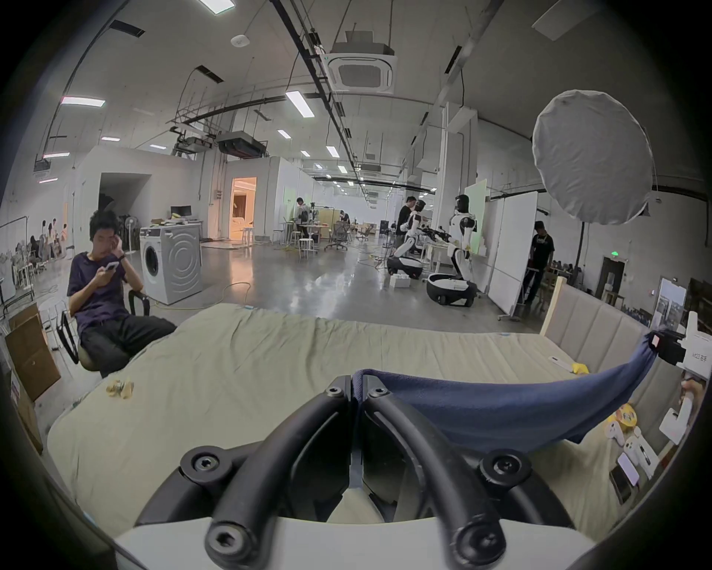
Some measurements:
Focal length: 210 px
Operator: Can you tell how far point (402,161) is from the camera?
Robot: ~704 cm
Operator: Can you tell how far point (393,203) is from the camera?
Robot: ~678 cm
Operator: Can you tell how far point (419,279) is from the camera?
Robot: ~407 cm
